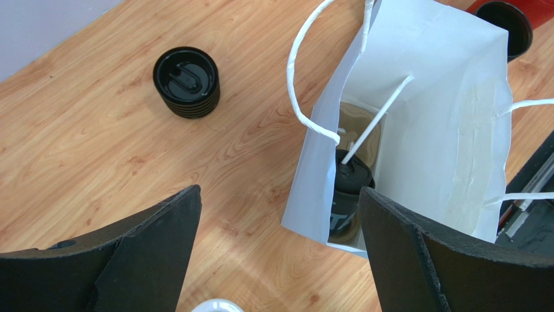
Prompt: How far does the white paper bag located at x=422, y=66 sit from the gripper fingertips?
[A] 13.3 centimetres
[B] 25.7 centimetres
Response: B

